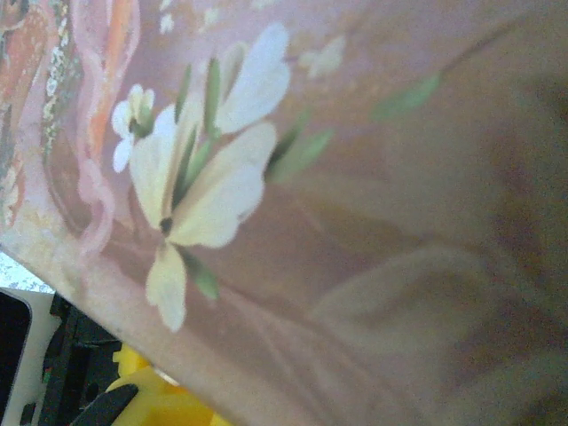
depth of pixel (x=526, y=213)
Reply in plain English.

Measured from the camera, pixel (x=526, y=213) is 48 mm away.

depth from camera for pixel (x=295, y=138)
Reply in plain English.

By my estimate, pixel (x=295, y=138) is 65 mm from the camera.

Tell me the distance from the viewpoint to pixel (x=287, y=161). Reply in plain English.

From the lens, pixel (x=287, y=161) is about 65 mm away.

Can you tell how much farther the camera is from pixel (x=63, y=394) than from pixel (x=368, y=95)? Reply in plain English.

Compared with pixel (x=368, y=95), pixel (x=63, y=394) is farther from the lens by 60 mm.

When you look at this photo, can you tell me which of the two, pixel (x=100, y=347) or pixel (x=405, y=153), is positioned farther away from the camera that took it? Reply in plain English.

Comparing how far pixel (x=100, y=347) and pixel (x=405, y=153) are from the camera, the farther is pixel (x=100, y=347).

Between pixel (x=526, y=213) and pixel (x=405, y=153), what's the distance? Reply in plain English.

distance from pixel (x=526, y=213) to pixel (x=405, y=153) is roughly 19 mm

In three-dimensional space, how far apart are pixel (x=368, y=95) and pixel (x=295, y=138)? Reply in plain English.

The Euclidean distance from pixel (x=368, y=95) to pixel (x=295, y=138) measures 15 mm.

